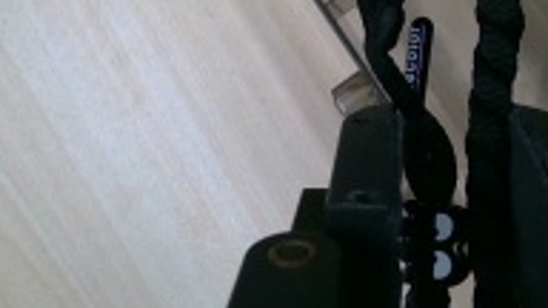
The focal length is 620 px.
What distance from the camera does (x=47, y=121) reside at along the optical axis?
0.730 ft

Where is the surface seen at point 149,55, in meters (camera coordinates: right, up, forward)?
(-0.040, 0.033, 0.215)

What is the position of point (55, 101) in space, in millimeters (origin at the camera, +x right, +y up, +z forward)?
(-71, 18, 222)

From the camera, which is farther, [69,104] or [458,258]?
[69,104]

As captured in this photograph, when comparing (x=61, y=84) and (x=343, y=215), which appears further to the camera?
(x=61, y=84)

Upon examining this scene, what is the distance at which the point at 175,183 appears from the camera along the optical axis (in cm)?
21.4

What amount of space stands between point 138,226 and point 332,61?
84mm

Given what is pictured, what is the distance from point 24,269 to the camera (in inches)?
8.88

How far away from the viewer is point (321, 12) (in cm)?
20.2

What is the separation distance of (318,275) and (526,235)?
29mm

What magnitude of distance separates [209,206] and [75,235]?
1.80 inches

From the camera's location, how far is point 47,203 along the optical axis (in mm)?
223

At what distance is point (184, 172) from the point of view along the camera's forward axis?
21.3 centimetres

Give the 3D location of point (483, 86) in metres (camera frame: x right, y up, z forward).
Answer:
(0.029, 0.009, 0.081)

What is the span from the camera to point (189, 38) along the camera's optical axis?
21.2cm

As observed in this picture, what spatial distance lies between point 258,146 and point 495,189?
0.132 m

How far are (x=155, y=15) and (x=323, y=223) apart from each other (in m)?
0.157

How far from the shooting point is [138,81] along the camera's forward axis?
216 mm

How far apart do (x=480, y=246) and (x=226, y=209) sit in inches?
5.38

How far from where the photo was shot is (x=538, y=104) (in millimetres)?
187
